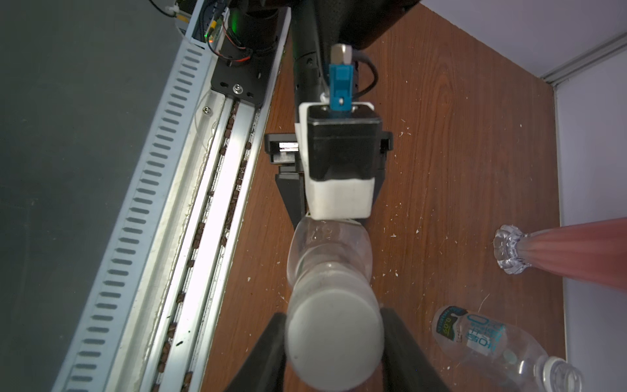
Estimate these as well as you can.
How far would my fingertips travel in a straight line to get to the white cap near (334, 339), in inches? about 0.6 in
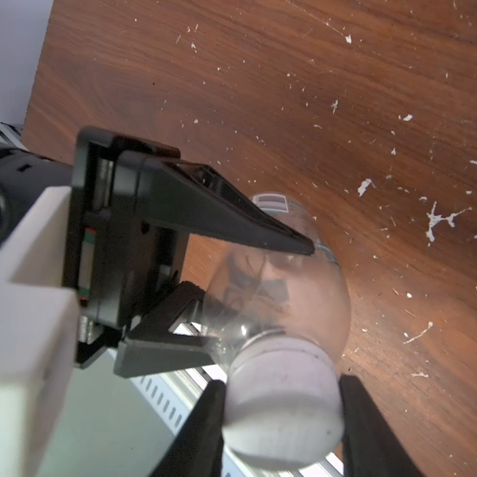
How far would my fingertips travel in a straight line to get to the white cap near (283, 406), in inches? about 0.8 in
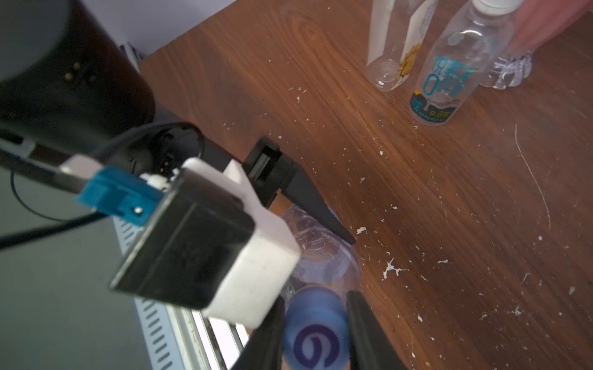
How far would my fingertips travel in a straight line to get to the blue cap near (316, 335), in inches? about 0.9 in
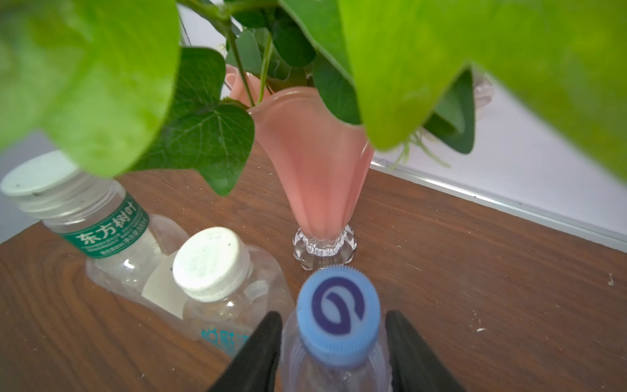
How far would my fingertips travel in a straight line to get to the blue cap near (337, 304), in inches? about 0.5 in
